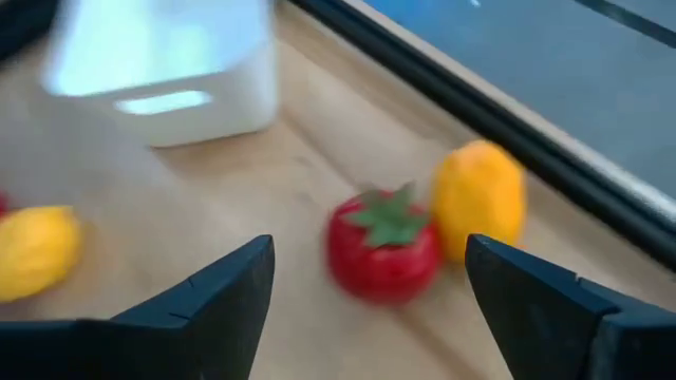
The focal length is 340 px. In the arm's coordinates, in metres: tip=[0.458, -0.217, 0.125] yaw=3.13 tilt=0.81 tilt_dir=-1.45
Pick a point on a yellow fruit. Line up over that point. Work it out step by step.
Yellow fruit: at (40, 228)
Going straight down, the gripper lands at: (385, 286)
Gap right in the picture ≈ -0.234 m
Gap up in the picture ≈ 0.044 m
Picture right, in the arm's axes = (cos(yaw), sin(yaw)) = (cos(3.13), sin(3.13)) = (-1.000, 0.012)
Picture up, in the arm's axes = (-sin(yaw), cos(yaw)) = (-0.012, -1.000)
Move = gap right × picture right + gap up × picture up = -0.234 × (-1.000, 0.012) + 0.044 × (-0.012, -1.000) = (0.233, -0.047) m
New position = tip + move = (0.458, -0.217) + (0.233, -0.047) = (0.691, -0.264) m
Length of the move = √(0.233² + (-0.047)²) = 0.238 m
Lined up already (within 0.02 m)? 0.238 ≥ 0.02, so no
